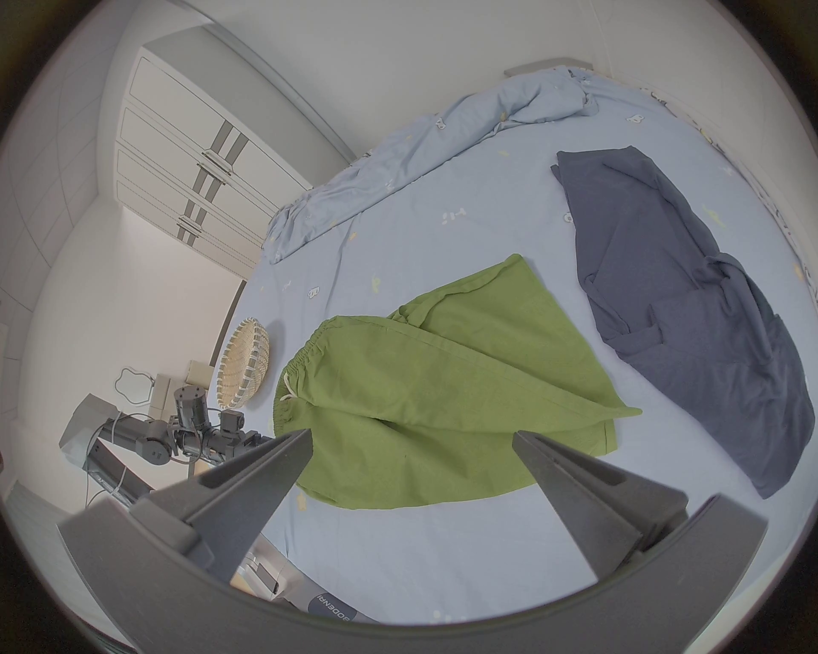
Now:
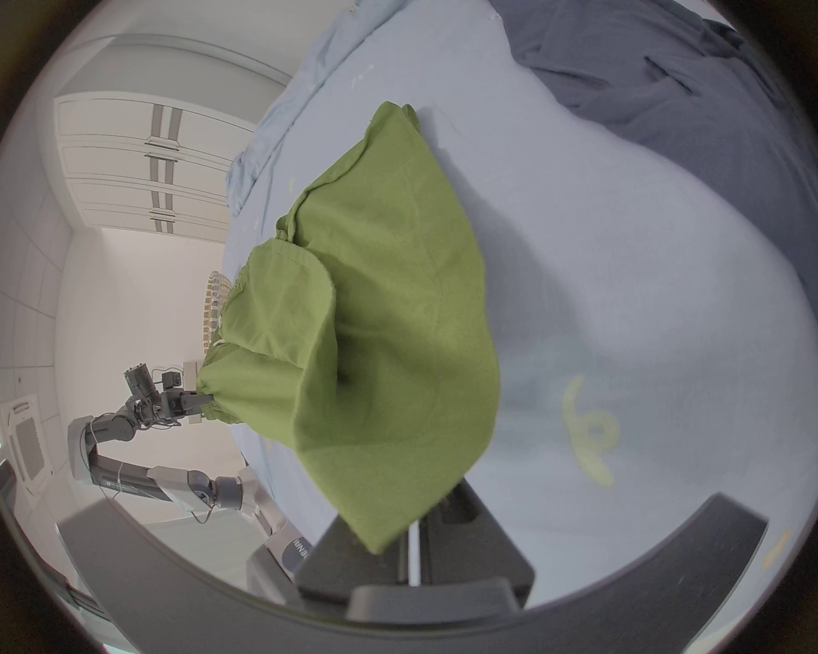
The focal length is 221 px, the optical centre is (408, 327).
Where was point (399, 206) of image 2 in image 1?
[510, 371]
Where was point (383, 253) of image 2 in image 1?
[499, 397]
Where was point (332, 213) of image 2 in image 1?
[456, 354]
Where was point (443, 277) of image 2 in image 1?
[534, 418]
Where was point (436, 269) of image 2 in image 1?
[530, 413]
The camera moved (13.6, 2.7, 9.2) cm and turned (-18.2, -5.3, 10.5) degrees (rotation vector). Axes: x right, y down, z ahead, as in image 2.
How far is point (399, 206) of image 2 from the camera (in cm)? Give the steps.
In image 1: (510, 371)
Lens distortion: too large to triangulate
Estimated depth: about 12.2 cm
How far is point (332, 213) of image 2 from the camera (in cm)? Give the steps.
In image 1: (456, 354)
Lens distortion: too large to triangulate
Estimated depth: about 15.5 cm
